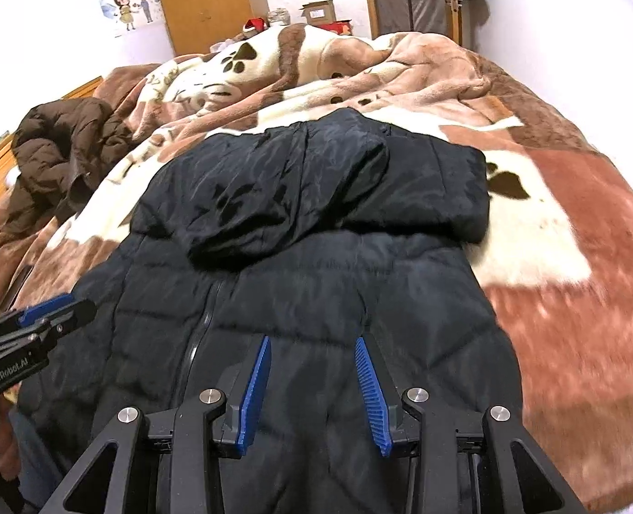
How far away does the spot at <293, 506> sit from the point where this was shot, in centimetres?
Maybe 12.2 centimetres.
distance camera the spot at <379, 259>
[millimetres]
253 millimetres, roughly.
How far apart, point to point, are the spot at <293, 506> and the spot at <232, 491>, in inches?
1.7 inches or so.
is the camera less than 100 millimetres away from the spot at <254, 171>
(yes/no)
no
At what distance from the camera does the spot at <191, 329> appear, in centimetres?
Approximately 22.9 centimetres.
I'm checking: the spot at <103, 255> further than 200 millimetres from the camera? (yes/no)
yes
